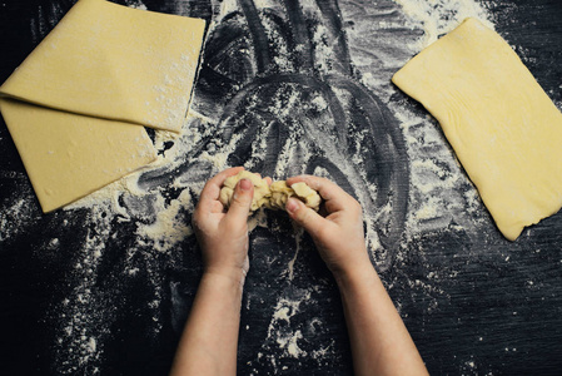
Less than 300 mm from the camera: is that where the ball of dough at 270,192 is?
nope
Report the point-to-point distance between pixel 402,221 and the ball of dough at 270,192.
161 mm
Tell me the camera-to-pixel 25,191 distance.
482 mm
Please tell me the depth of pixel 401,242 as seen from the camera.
484 mm
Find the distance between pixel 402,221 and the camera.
488 mm
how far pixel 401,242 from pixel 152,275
285 mm
